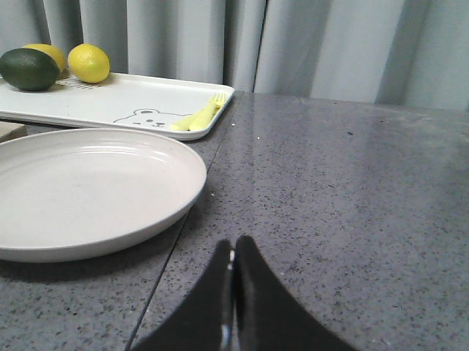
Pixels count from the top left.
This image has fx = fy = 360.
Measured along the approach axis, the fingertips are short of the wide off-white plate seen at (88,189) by 7 inches.
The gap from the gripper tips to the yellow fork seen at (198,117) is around 15 inches.
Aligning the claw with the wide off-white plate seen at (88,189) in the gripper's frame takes 5 inches left and 2 inches down.
